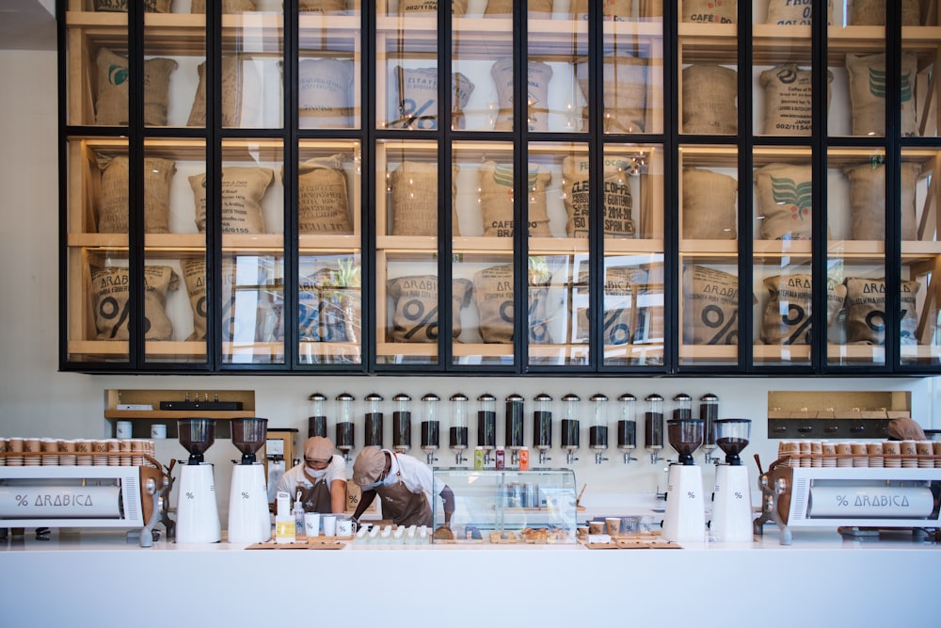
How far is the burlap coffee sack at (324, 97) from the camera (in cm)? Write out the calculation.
Opposite edges: (327, 58), (327, 128)
Physical span ≈ 35.3 cm
Apparent span = 128 - 58 = 70 px
Focal length ≈ 850 px
Depth = focal length × physical span / apparent span = 850 × 35.3 / 70 = 428.6 cm
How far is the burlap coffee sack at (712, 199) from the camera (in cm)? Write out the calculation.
Opposite edges: (708, 169), (708, 239)
Physical span ≈ 35.8 cm
Apparent span = 239 - 169 = 70 px
Depth = focal length × physical span / apparent span = 850 × 35.8 / 70 = 434.7 cm
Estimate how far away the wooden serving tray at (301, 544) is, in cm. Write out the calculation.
Opposite edges: (249, 544), (346, 544)
Physical span ≈ 32.8 cm
Apparent span = 346 - 249 = 97 px
Depth = focal length × physical span / apparent span = 850 × 32.8 / 97 = 287.4 cm
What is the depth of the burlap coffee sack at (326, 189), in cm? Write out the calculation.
Opposite edges: (333, 154), (332, 234)
Physical span ≈ 40.4 cm
Apparent span = √((333 - 332)² + (234 - 154)²) = 80 px
Depth = focal length × physical span / apparent span = 850 × 40.4 / 80 = 429.2 cm
